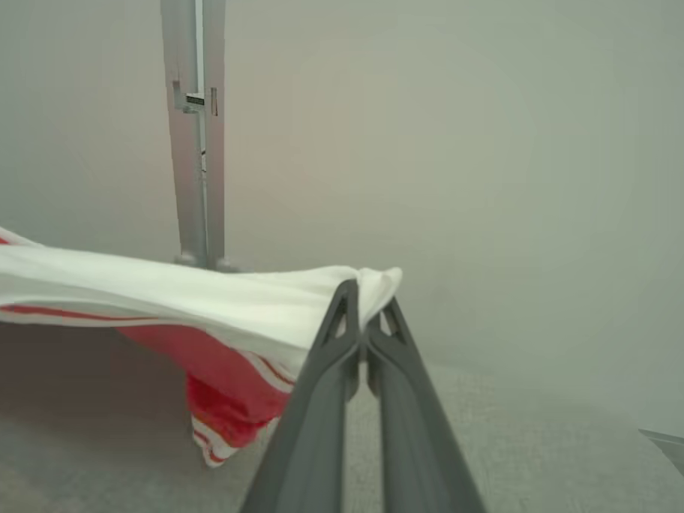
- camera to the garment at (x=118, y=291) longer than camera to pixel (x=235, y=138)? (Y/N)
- N.
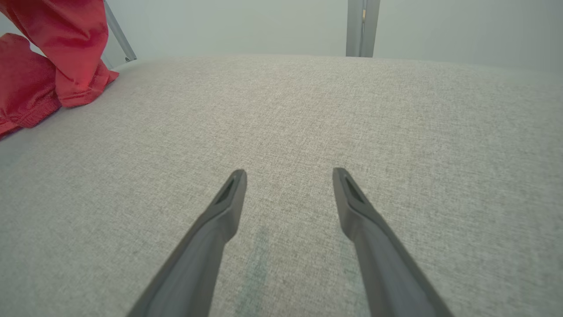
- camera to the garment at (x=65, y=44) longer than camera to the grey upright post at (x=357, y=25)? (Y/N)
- N.
